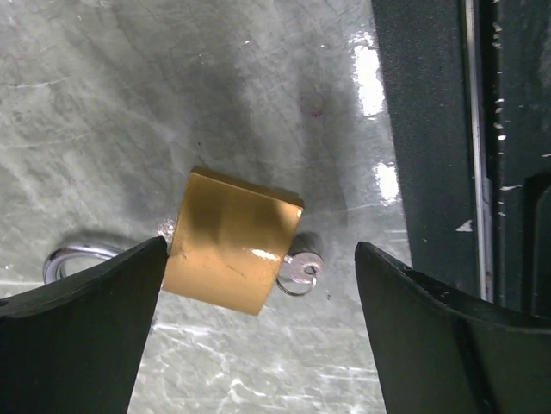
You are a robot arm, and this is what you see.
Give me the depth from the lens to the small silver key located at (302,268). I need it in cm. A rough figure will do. 17 centimetres
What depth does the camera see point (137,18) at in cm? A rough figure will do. 13 centimetres
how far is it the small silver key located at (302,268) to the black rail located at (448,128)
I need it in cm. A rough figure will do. 9 centimetres
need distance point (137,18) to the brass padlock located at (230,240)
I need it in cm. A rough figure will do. 9 centimetres
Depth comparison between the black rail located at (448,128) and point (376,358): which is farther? the black rail located at (448,128)
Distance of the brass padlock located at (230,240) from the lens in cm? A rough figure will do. 15 centimetres
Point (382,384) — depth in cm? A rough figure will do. 11 centimetres
